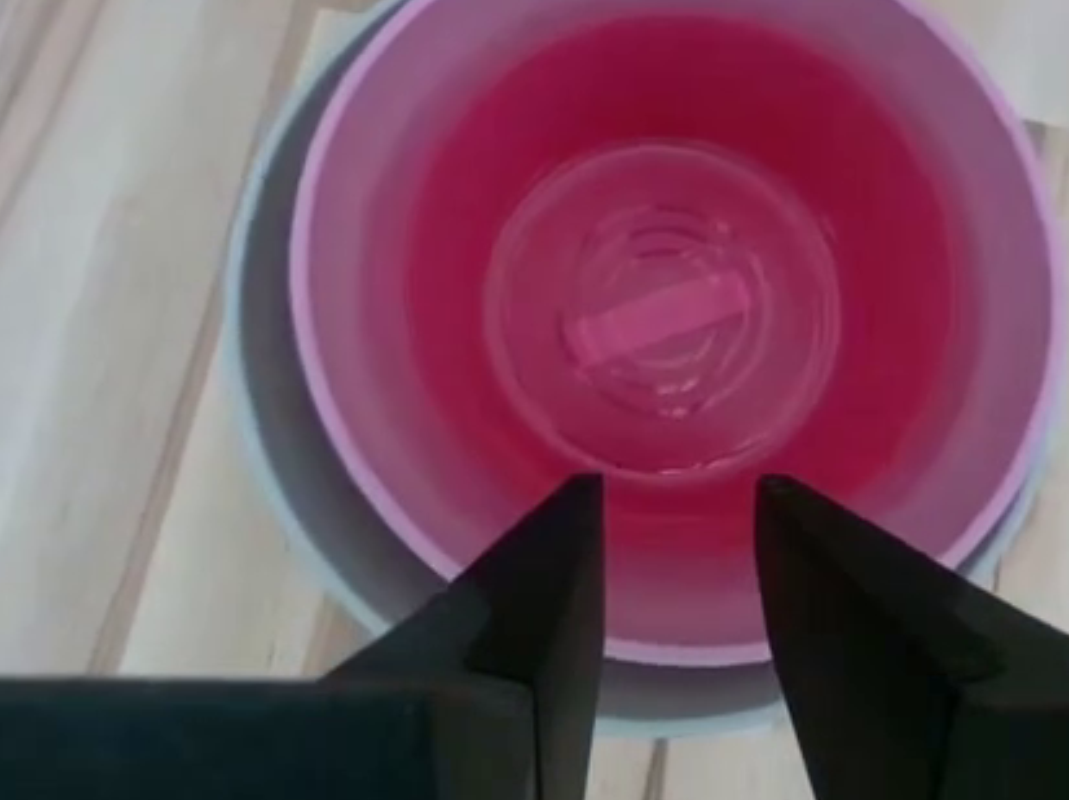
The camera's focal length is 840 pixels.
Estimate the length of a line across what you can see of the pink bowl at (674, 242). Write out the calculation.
Actual span ≈ 14.7 cm
Edges: (337, 446), (1010, 113)
Apparent span = √((1010 - 337)² + (446 - 113)²) = 751 px
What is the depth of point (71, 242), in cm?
24.9
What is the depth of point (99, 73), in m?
0.26
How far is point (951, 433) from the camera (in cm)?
16.8
